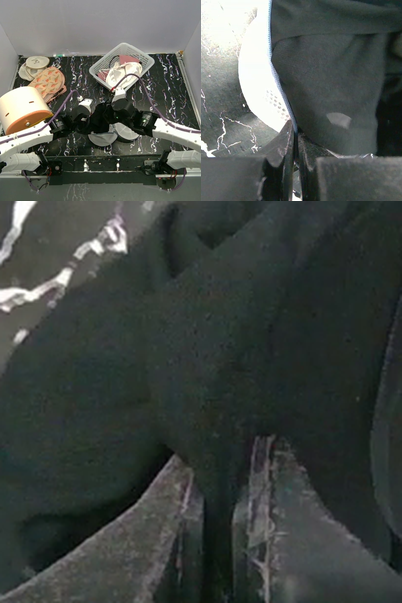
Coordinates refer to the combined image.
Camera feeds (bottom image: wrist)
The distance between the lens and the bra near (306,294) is 15.7 centimetres.
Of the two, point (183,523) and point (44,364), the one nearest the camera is point (183,523).
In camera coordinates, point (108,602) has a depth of 7.8 centimetres.
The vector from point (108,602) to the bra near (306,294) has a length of 9.2 centimetres.
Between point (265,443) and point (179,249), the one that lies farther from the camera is point (179,249).
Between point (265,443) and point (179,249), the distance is 7.2 centimetres.
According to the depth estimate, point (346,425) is 16.3 centimetres from the camera.
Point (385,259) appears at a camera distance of 16.5 centimetres.
